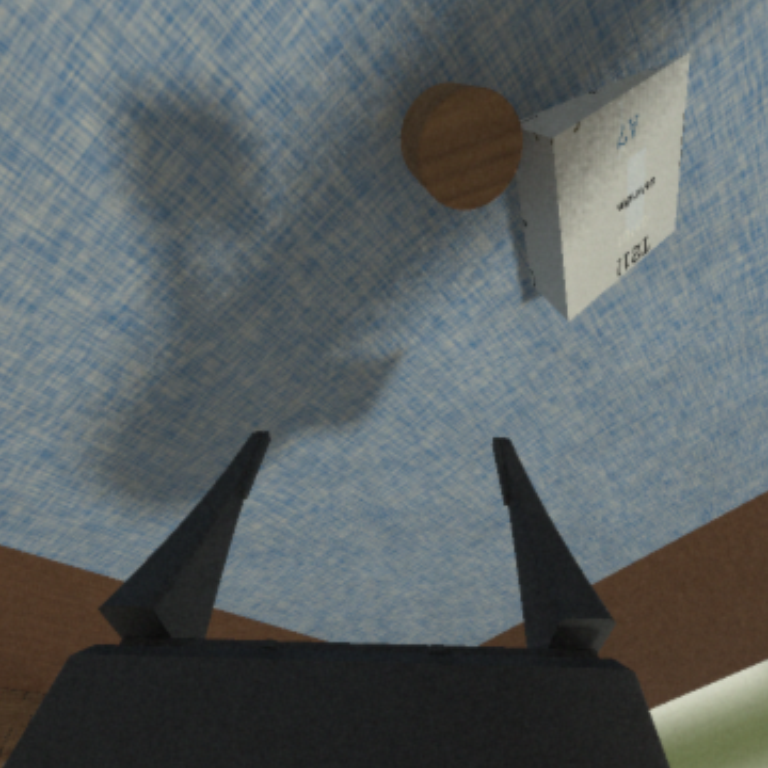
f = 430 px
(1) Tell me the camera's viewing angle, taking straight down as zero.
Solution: 37°
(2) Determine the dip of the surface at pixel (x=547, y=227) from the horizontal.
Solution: 90°
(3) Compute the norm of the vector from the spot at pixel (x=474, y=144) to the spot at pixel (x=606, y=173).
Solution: 7 centimetres
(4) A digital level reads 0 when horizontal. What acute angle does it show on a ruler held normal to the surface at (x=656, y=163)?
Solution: 62°
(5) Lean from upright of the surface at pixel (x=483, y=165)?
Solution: 90°
